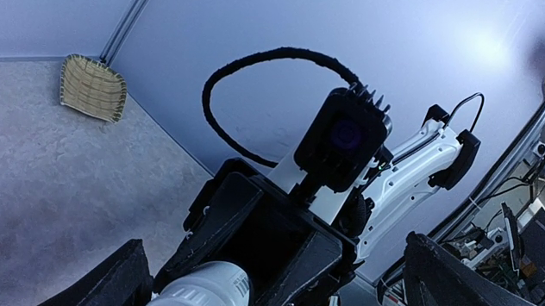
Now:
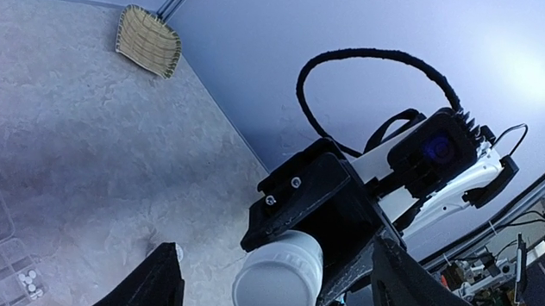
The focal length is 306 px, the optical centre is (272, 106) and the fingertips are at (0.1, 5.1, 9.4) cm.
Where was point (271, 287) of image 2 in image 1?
out of view
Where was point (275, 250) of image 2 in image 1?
[177, 288]
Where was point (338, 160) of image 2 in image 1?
[246, 177]
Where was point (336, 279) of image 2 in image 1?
[264, 302]
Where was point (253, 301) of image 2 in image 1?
out of view
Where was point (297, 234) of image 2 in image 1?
[213, 264]
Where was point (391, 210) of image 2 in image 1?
[325, 212]
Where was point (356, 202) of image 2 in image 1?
[278, 215]
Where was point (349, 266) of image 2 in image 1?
[278, 285]
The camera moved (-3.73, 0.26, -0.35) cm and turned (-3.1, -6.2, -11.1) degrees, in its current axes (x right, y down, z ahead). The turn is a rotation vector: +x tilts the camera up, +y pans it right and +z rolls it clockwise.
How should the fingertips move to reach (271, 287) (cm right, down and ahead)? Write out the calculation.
Same point in image 1: out of view, so can't triangulate
Estimated depth ≈ 8.5 cm
Right of the camera ≈ 0.0 cm
Down from the camera ≈ 5.8 cm
From the fingertips = (right, down, depth) − fingertips = (0.0, 5.8, 8.5) − (0.1, 5.1, 9.4) = (-0.1, 0.7, -0.9) cm
Between the fingers? yes
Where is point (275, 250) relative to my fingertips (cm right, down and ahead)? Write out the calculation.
Same point in image 1: (177, 288)
Lens distortion: too large to triangulate
Estimated depth ≈ 9.9 cm
Right of the camera ≈ 0.1 cm
Down from the camera ≈ 5.0 cm
From the fingertips = (right, down, depth) − fingertips = (0.1, 5.0, 9.9) − (0.1, 5.1, 9.4) = (0.0, -0.1, 0.5) cm
Between the fingers? yes
